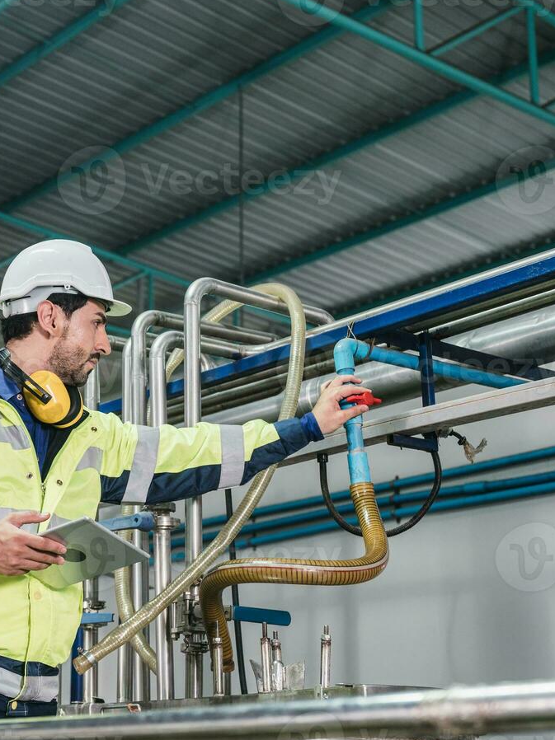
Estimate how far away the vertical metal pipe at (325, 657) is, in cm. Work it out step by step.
Edges: (326, 624), (324, 689)
Real span ~ 21.4 cm
Span in the image = sqrt((326 - 324)**2 + (689 - 624)**2) = 65 px
Focal length ~ 1070 px
Distance = focal length * real span / span in the image = 1070 * 21.4 / 65 = 352.3 cm
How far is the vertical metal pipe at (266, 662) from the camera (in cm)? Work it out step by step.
Edges: (265, 622), (266, 692)
Real span ~ 22.9 cm
Span in the image = sqrt((266 - 265)**2 + (692 - 622)**2) = 70 px
Distance = focal length * real span / span in the image = 1070 * 22.9 / 70 = 350.0 cm
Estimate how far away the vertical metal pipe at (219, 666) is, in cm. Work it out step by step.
Edges: (215, 637), (220, 696)
Real span ~ 20.4 cm
Span in the image = sqrt((220 - 215)**2 + (696 - 637)**2) = 59 px
Distance = focal length * real span / span in the image = 1070 * 20.4 / 59 = 370.0 cm
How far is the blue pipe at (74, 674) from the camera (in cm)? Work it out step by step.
Edges: (80, 624), (79, 702)
Real span ~ 38.1 cm
Span in the image = sqrt((80 - 79)**2 + (702 - 624)**2) = 78 px
Distance = focal length * real span / span in the image = 1070 * 38.1 / 78 = 522.7 cm
